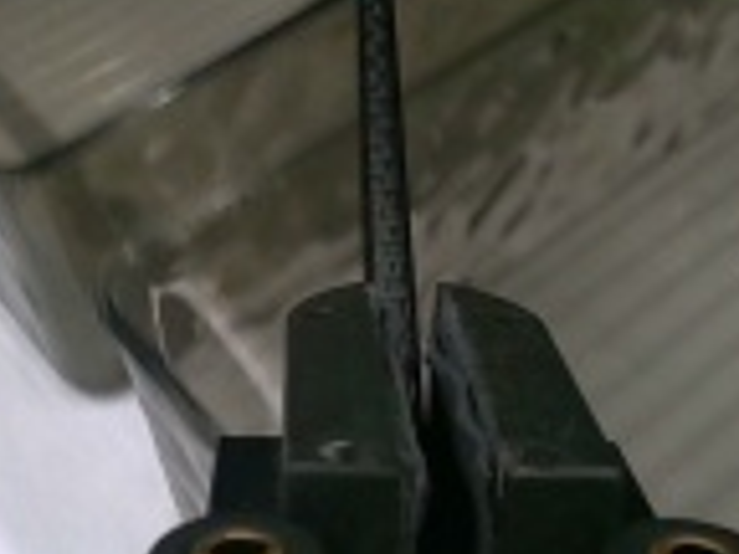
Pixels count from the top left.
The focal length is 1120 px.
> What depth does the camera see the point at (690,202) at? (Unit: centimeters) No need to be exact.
I'd estimate 28cm.
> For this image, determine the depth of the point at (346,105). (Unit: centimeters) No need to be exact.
Approximately 22cm.
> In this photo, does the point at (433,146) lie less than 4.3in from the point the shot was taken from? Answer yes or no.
no
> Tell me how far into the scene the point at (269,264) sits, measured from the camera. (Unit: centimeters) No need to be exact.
Around 19cm.
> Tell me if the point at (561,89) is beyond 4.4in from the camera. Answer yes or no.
yes
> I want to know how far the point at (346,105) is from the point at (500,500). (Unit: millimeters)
Close to 157mm.
